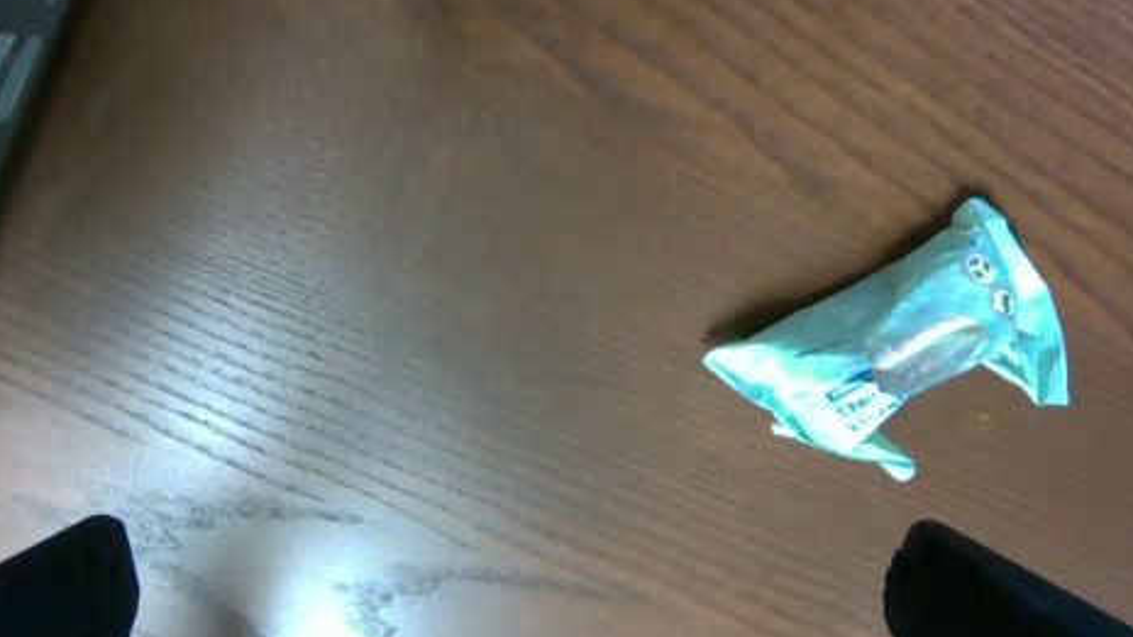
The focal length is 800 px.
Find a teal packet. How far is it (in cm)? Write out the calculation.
Position in the image: (948, 311)
Edge pixels: (787, 436), (1044, 286)
Apparent size = sqrt((1044 - 787)**2 + (436 - 286)**2) = 298 px
Real size ~ 11.0 cm
Distance from the camera = focal length * real size / apparent size = 800 * 11.0 / 298 = 29.5 cm
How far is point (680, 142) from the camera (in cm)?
29.6
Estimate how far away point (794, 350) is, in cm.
28.9
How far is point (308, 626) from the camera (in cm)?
31.7
